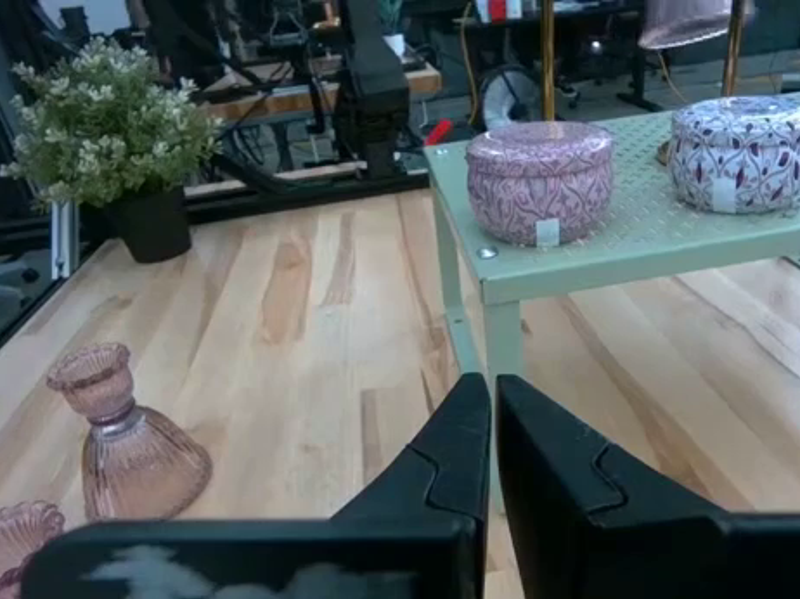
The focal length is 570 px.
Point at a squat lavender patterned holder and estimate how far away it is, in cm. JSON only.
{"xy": [541, 163], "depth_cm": 21.5}
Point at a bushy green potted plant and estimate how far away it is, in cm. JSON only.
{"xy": [113, 139], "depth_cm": 51.6}
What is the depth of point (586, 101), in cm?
357.0
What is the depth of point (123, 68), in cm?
52.7
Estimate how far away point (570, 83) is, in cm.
357.9
